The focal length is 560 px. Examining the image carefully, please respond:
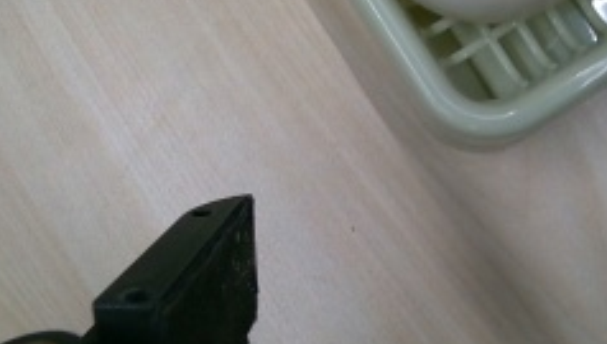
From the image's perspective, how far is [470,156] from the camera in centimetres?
16.3

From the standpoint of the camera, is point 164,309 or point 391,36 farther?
point 391,36

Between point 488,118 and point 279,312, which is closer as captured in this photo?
point 488,118

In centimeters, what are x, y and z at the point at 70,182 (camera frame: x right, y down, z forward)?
(-7.4, 0.3, 19.3)

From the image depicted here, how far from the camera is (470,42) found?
0.14m

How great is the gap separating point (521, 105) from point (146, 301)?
96 mm

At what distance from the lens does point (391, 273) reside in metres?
0.17

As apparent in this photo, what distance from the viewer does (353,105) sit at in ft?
0.56

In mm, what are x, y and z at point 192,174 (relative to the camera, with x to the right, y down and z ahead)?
(-34, 1, 184)

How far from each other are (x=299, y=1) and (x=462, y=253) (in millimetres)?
93

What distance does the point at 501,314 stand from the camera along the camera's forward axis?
161 mm

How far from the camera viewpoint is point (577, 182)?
155mm

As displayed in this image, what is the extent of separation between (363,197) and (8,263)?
120 mm

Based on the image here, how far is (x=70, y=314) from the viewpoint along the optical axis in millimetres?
193

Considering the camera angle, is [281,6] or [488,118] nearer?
[488,118]

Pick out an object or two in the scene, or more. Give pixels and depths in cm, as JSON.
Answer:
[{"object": "soap dish", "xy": [567, 93], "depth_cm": 12.4}]

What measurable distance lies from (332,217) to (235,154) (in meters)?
0.04

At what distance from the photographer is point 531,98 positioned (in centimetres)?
12.6
